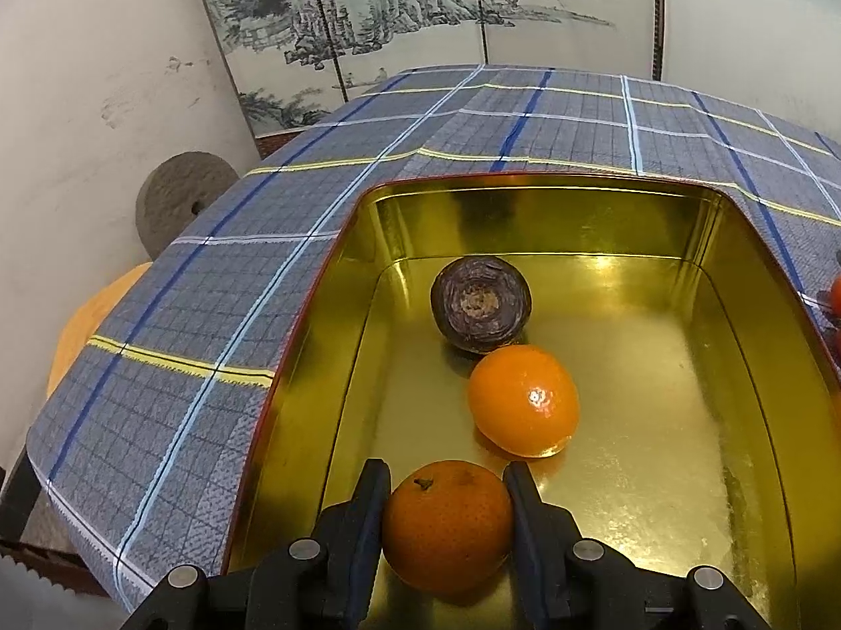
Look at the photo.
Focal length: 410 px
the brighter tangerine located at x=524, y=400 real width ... 3.6 cm
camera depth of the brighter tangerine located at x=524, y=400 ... 12.2 cm
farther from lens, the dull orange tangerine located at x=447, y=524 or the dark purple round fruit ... the dark purple round fruit
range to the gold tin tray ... 10.7 cm
